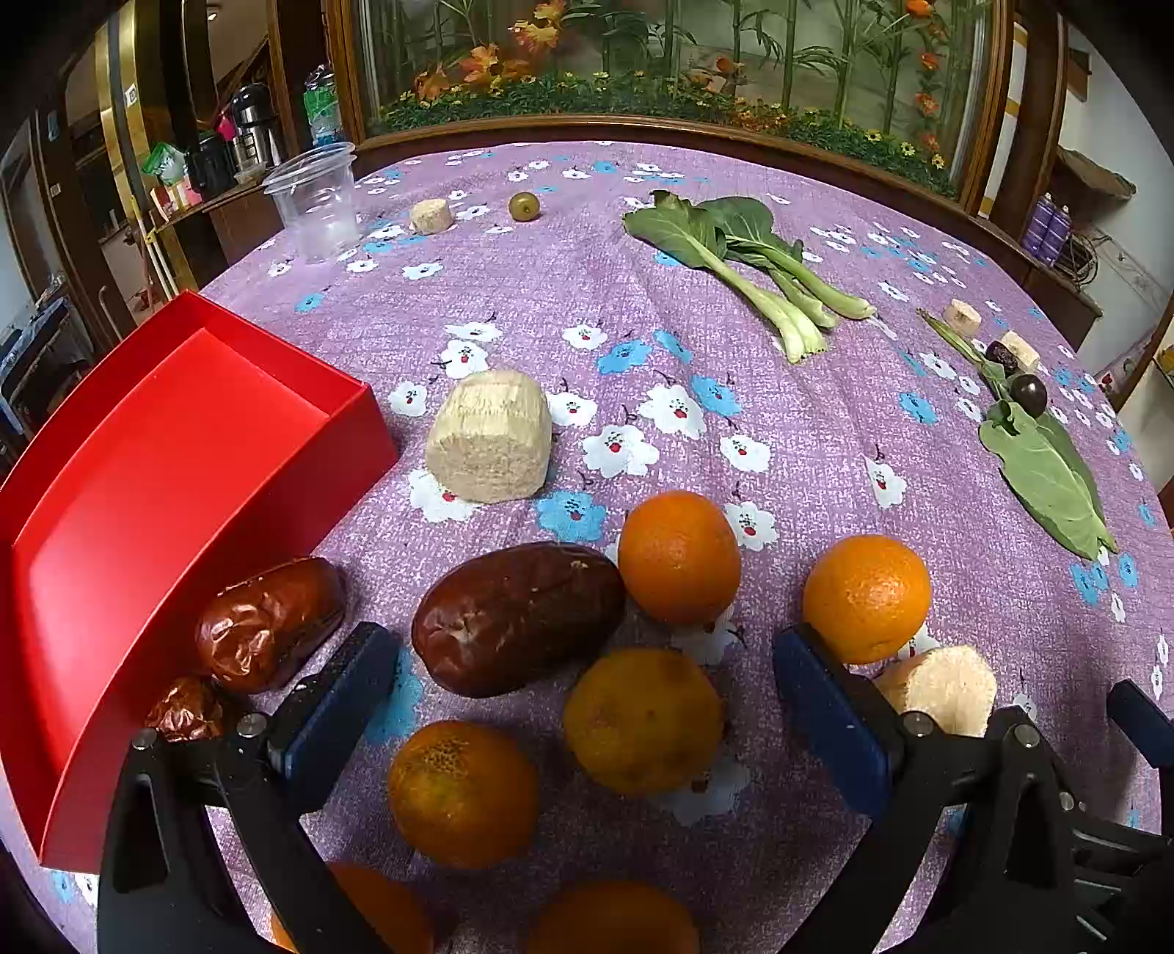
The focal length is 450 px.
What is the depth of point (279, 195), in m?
0.22
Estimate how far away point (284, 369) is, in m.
0.16
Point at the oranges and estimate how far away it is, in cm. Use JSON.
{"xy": [679, 557], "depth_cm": 9.8}
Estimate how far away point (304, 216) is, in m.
0.24
